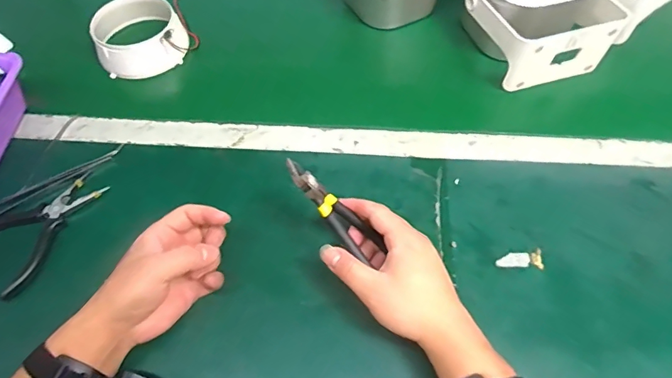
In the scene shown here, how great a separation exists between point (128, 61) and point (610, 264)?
63.2 cm

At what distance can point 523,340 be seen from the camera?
16.93 inches

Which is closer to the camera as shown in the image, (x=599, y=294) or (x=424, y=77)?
(x=599, y=294)

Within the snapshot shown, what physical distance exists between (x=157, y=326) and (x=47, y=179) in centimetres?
24.5

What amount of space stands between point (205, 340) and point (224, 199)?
0.16m

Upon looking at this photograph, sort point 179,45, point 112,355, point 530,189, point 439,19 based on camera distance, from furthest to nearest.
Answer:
point 439,19
point 179,45
point 530,189
point 112,355

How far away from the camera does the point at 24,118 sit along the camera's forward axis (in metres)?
0.57

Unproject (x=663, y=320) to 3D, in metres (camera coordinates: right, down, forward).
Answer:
(0.323, 0.130, 0.457)

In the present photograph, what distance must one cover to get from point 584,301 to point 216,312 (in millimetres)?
364

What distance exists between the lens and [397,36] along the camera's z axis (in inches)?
29.08

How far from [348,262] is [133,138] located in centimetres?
33.9

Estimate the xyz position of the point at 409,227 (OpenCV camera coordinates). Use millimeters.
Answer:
(67, 35, 415)

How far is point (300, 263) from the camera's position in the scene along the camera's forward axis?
0.48 metres

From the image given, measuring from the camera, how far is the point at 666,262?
482 millimetres

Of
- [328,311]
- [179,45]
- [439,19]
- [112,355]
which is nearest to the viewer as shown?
[112,355]

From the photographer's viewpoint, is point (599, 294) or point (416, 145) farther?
point (416, 145)

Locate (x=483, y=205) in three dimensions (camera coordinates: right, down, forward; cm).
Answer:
(16.5, 1.8, 51.2)

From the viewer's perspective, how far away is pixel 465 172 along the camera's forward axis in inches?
21.01

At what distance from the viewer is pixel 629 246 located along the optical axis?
490mm

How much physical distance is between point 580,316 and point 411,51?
0.47 meters

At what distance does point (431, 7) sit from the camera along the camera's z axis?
0.69 m

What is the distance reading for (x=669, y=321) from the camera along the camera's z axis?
1.501ft

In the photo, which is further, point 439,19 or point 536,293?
point 439,19
